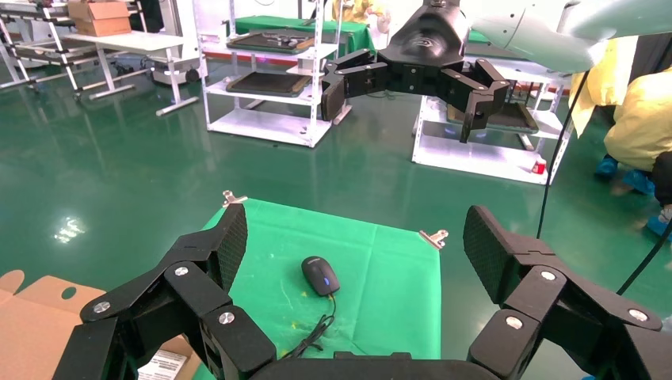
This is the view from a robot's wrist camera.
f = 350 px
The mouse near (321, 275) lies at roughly 657 mm from the camera.
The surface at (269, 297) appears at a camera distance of 654 mm.
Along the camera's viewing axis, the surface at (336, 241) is 797 mm out.
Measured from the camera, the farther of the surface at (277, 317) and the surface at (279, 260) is the surface at (279, 260).
